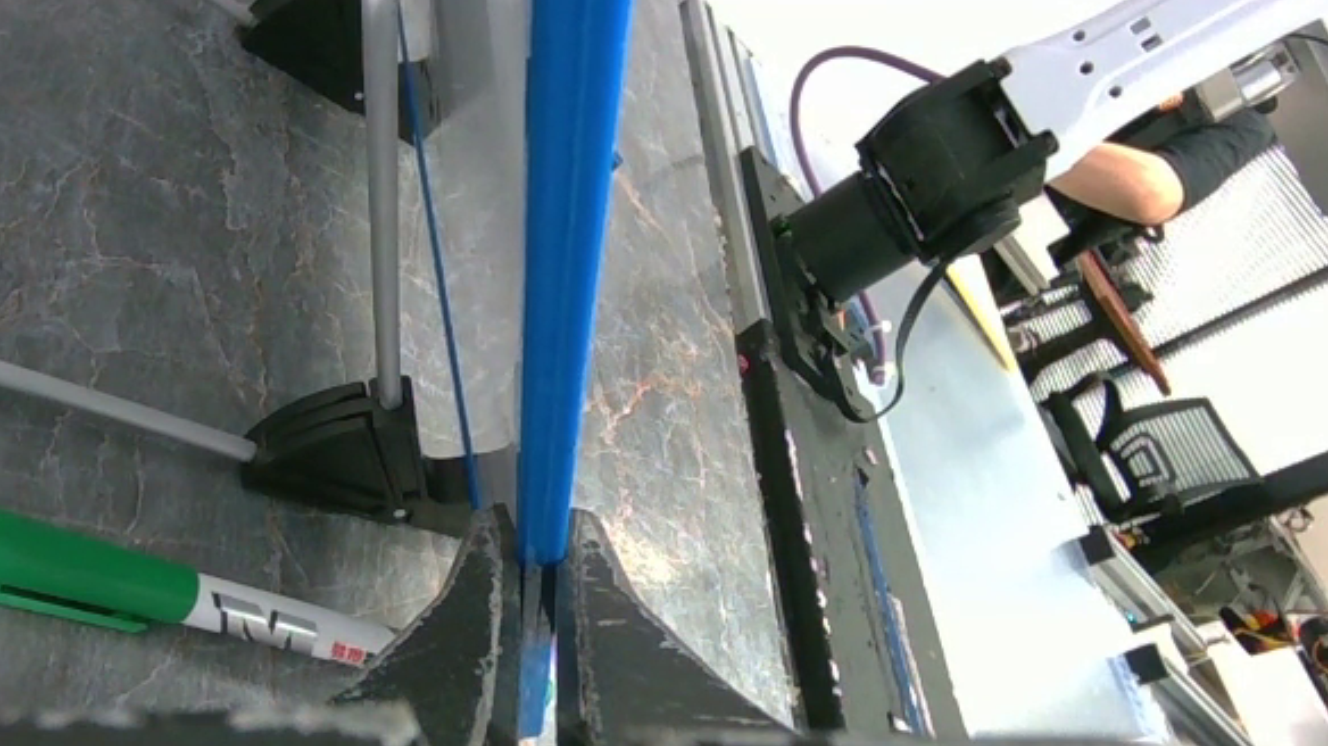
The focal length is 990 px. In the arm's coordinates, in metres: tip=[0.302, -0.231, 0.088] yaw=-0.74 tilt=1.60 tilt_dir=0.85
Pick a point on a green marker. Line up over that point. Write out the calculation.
Green marker: at (35, 569)
Spot straight below the gripper: (255, 703)
Offset right in the image ≈ -0.050 m
Offset up in the image ≈ 0.004 m
Image right, in the arm's axes = (cos(yaw), sin(yaw)) = (cos(-0.74), sin(-0.74)) = (0.738, -0.674)
Image up, in the arm's axes = (-sin(yaw), cos(yaw)) = (0.674, 0.738)
Move = offset right · image right + offset up · image up = -0.050 · (0.738, -0.674) + 0.004 · (0.674, 0.738) = (-0.034, 0.037) m
Goal = tip + move = (0.302, -0.231) + (-0.034, 0.037) = (0.268, -0.194) m
Distance to move = √((-0.034)² + 0.037²) = 0.050 m
Already lined up (within 0.02 m)? 0.050 ≥ 0.02, so no
